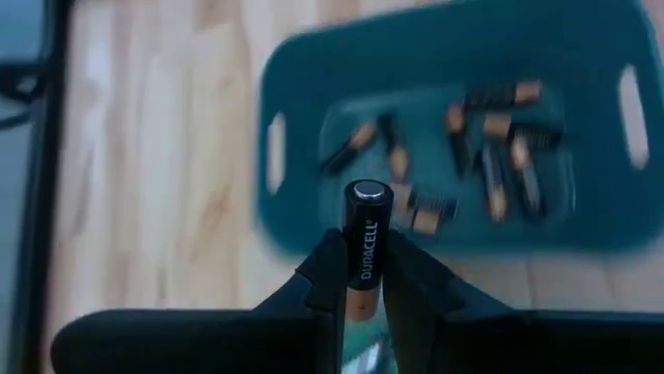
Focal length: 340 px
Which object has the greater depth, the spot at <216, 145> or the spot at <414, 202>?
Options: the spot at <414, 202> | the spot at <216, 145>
the spot at <216, 145>
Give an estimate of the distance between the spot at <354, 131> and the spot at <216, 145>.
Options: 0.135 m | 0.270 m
0.135 m
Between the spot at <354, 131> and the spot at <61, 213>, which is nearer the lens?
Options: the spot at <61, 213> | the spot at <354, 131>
the spot at <354, 131>
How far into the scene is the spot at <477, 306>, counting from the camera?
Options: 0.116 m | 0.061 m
0.061 m
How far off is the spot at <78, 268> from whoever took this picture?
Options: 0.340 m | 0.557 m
0.340 m
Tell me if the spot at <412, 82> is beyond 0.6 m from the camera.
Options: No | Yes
No
